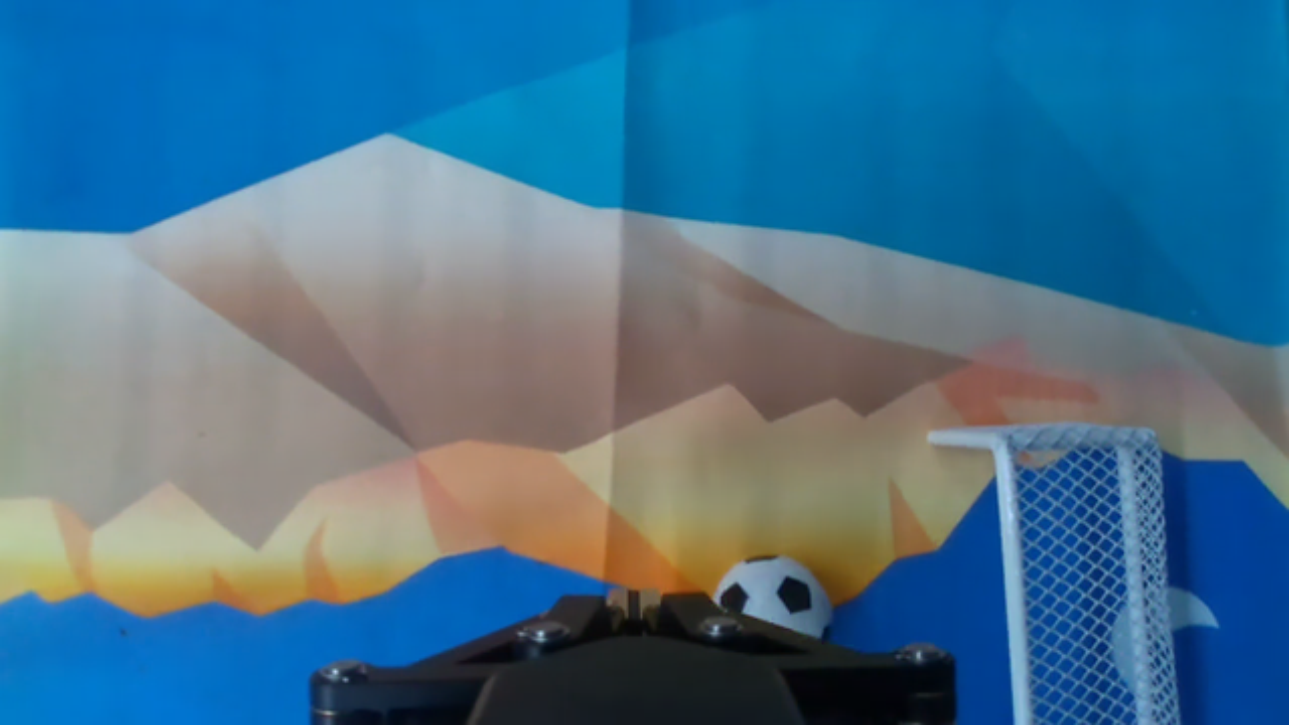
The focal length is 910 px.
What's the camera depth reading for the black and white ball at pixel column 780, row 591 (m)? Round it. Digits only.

0.25

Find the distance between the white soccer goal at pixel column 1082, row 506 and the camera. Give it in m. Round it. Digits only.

0.28

